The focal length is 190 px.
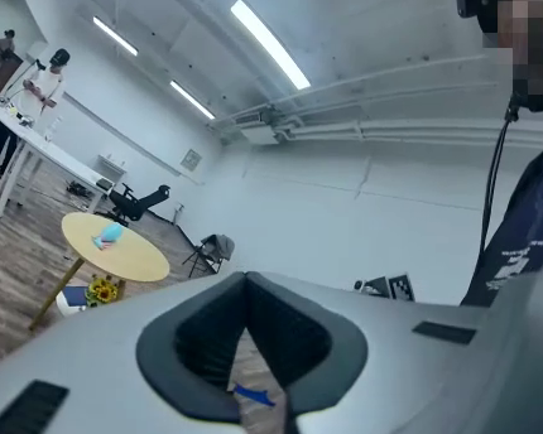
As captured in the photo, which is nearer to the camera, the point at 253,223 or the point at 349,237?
the point at 349,237

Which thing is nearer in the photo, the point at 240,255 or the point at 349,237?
the point at 349,237

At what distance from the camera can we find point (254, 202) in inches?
156.59

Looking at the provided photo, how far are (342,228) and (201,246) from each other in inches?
89.59

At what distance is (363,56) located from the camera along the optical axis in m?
2.056

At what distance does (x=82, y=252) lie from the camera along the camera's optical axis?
0.589 meters

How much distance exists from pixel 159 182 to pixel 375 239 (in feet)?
17.817

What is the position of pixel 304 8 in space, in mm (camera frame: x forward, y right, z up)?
(1608, 555, 2730)

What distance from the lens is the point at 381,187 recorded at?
8.109 feet

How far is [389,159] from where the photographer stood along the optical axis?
8.236 ft

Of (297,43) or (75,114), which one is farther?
(75,114)

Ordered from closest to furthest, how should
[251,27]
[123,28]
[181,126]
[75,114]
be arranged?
1. [251,27]
2. [123,28]
3. [75,114]
4. [181,126]

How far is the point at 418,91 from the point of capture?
6.176ft

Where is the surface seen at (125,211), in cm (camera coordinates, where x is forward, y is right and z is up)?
(269.5, -242.2, -0.8)

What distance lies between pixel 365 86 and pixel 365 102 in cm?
29.8

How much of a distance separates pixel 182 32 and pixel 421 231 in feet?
16.714

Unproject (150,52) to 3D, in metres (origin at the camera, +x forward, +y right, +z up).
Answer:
(2.757, -2.716, 3.630)

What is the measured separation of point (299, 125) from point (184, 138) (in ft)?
12.314

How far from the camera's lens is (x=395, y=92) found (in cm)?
207.1

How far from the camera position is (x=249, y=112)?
371.6cm

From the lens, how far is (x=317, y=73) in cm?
266.9

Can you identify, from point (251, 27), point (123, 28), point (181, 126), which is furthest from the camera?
point (181, 126)

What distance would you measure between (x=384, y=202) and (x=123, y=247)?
2773mm
